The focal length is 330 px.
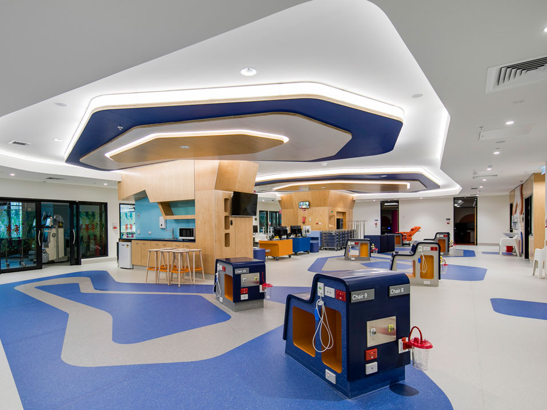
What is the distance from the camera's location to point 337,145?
7.19 meters

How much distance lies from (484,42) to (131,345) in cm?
502

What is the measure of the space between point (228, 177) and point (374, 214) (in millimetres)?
19378

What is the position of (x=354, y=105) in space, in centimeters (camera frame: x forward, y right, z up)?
(519, 124, 155)

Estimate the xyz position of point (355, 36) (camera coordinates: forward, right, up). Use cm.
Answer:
(359, 86, 182)

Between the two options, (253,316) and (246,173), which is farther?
(246,173)

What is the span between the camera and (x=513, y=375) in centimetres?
355

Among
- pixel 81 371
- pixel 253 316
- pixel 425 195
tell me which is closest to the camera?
pixel 81 371

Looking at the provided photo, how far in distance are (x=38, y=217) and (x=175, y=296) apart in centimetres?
769

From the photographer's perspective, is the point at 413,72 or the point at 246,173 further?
the point at 246,173

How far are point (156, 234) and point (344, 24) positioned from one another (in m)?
9.69

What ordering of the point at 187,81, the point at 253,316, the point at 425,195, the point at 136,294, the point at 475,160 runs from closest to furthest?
the point at 187,81 → the point at 253,316 → the point at 136,294 → the point at 475,160 → the point at 425,195

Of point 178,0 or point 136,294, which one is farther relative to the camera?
point 136,294

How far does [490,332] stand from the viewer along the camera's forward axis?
192 inches

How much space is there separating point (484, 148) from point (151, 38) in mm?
7481

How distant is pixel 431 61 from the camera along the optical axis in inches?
131

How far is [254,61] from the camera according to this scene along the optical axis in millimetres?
3988

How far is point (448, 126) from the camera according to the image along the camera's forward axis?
596 cm

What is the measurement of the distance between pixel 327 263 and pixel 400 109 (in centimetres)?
747

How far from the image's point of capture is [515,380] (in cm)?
344

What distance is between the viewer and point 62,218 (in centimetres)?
1177

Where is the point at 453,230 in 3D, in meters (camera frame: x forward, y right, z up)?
(24.13, 12.60, -1.79)

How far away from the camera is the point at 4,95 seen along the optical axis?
356cm
